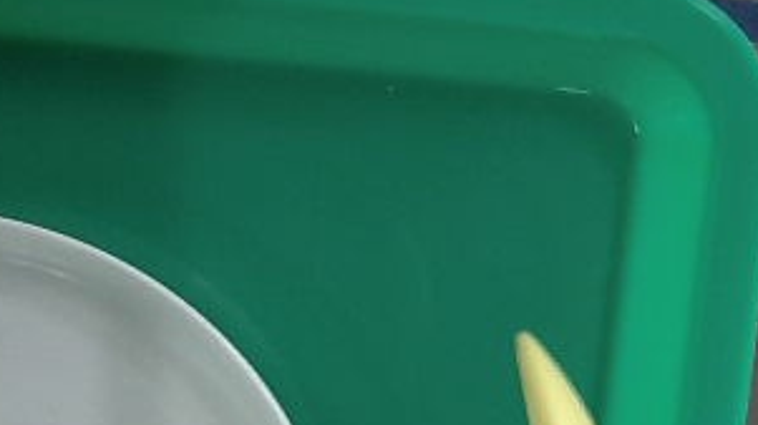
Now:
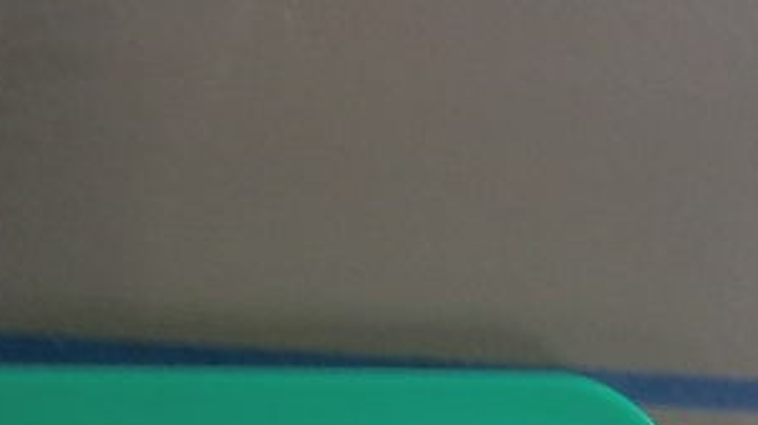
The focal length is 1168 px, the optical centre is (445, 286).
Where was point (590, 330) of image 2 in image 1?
out of view
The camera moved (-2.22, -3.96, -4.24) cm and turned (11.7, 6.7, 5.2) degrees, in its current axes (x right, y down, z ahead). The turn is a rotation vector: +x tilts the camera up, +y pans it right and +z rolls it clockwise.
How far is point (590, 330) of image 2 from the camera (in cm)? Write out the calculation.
Same point in image 1: out of view, so can't triangulate
Depth by eye: about 33.5 cm
